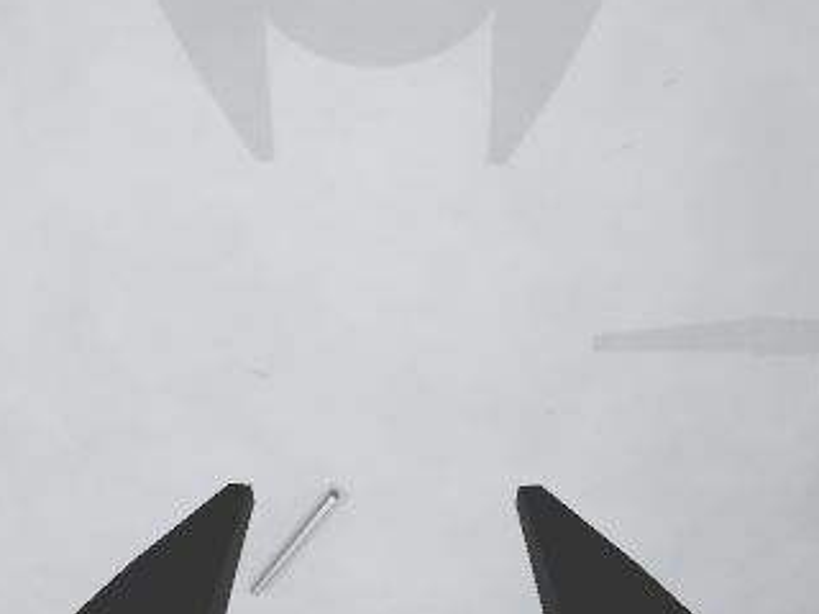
Checking: how far is the driver bit from my camera right now?
Answer:
23.4 cm.
Must the jaws be moved left so they line up with the driver bit? (Y/N)
Answer:
Y.
Please say if point <75, 6> is on the left or right of the tool.
Answer:
Left.
